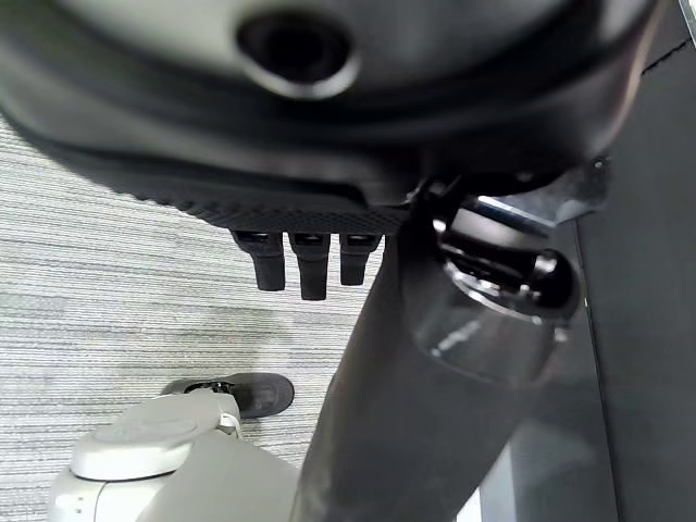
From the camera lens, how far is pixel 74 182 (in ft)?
1.62

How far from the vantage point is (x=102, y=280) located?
1.614ft

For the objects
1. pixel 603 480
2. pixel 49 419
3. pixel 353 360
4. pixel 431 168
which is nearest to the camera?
pixel 431 168

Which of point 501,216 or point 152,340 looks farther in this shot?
point 152,340

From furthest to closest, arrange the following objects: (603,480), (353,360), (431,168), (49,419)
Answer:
(603,480) → (49,419) → (353,360) → (431,168)

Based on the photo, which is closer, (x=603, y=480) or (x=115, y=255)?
(x=115, y=255)

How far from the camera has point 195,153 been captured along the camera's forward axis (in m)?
0.06

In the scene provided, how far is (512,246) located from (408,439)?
0.05 meters

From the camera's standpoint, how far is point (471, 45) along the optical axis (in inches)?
1.75

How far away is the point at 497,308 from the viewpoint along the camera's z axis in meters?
0.06

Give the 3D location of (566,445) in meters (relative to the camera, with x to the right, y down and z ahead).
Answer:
(0.423, 0.358, 0.689)

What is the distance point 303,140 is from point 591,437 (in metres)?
0.93

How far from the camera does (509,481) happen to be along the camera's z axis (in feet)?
2.01

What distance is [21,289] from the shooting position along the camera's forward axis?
0.46 m

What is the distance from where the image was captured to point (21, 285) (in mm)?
456

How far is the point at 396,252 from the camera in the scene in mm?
70

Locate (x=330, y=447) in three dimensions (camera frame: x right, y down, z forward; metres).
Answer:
(-0.009, 0.047, 0.090)

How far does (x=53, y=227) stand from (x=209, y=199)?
0.59m

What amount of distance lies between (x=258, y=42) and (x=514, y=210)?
0.165 feet

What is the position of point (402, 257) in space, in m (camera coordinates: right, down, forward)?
(0.008, -0.003, 0.068)

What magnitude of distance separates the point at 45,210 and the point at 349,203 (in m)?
0.62

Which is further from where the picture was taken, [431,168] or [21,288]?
[21,288]

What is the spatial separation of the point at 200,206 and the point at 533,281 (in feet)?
0.23
